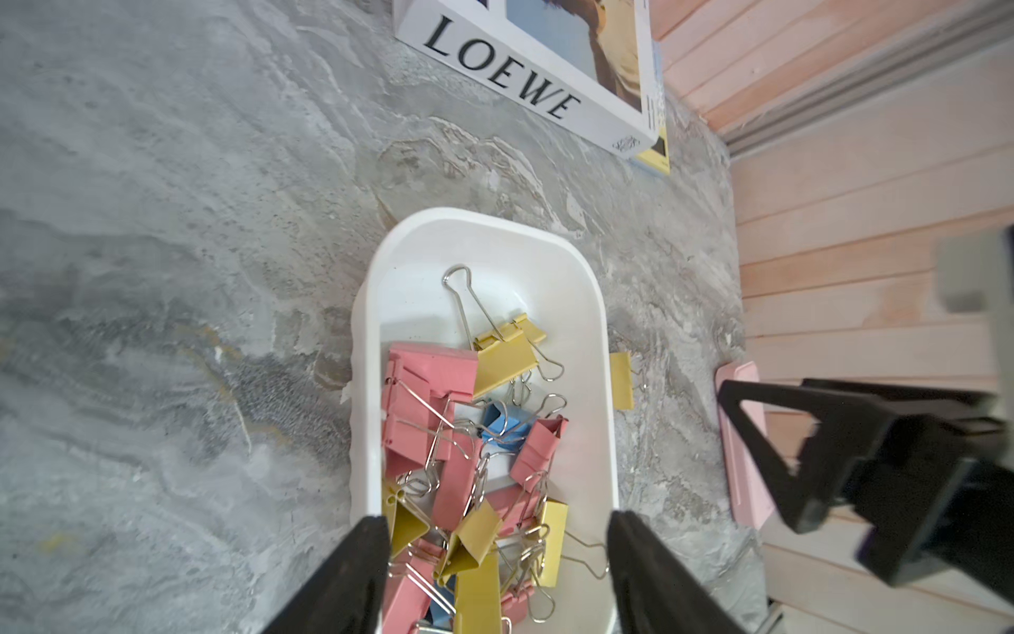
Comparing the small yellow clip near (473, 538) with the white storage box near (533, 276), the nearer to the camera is the small yellow clip.
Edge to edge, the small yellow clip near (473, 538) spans 2 centimeters.
